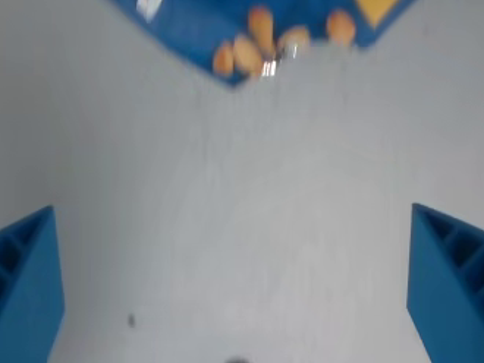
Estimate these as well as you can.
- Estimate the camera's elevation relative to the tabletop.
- 336 mm
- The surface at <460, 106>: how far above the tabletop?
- 0 mm
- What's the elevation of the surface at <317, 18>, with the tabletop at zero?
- 32 mm
